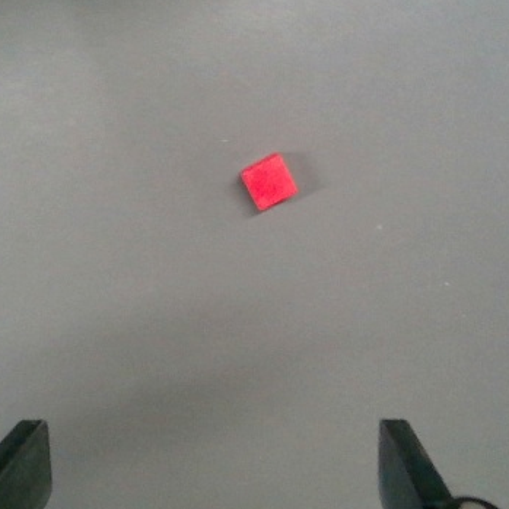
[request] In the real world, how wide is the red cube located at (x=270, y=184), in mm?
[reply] About 40 millimetres, judging by the image.
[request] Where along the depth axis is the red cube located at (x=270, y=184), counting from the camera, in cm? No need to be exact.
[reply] The camera is 51 centimetres from the red cube located at (x=270, y=184).
